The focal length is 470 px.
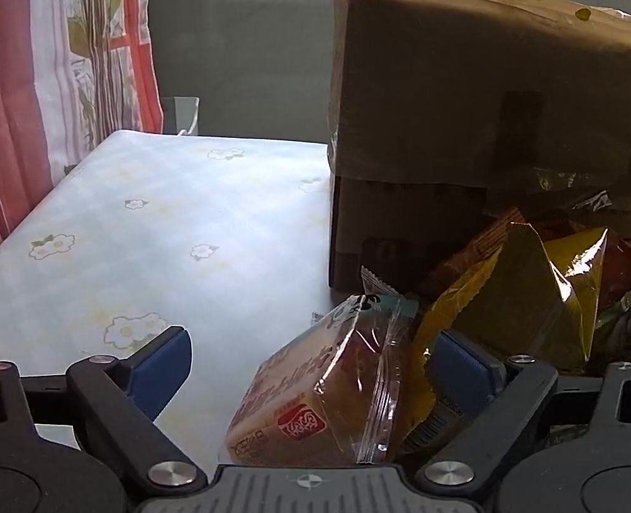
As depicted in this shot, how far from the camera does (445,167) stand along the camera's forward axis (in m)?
0.29

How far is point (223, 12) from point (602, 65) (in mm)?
1388

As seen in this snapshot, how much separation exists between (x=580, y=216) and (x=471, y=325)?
20.2 centimetres

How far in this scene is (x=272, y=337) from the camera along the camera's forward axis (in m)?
0.32

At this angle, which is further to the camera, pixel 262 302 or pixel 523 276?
pixel 262 302

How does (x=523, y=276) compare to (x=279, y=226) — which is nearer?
(x=523, y=276)

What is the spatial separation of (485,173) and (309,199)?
0.705 ft

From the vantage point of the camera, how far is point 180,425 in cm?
25.3

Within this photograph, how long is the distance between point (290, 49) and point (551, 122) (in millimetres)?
1356

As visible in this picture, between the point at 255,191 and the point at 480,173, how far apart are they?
254 millimetres

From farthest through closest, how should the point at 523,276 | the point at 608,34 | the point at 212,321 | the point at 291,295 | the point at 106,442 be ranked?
1. the point at 291,295
2. the point at 212,321
3. the point at 608,34
4. the point at 523,276
5. the point at 106,442

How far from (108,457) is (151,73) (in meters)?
0.87

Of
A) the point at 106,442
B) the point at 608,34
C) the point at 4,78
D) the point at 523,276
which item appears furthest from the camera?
the point at 4,78

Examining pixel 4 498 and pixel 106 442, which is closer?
pixel 4 498

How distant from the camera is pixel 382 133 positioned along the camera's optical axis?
0.919 feet

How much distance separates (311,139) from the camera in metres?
1.67

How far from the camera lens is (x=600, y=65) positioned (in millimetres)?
235

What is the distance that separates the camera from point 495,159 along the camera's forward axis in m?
0.28

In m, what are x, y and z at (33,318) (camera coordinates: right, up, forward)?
(-0.211, -0.050, 0.307)

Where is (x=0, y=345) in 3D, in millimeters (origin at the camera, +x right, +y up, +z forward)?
(-227, -68, 282)

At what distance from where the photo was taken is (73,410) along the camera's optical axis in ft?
0.29

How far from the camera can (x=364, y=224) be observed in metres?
0.32

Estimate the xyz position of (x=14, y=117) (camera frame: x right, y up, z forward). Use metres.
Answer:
(-0.333, 0.148, 0.427)
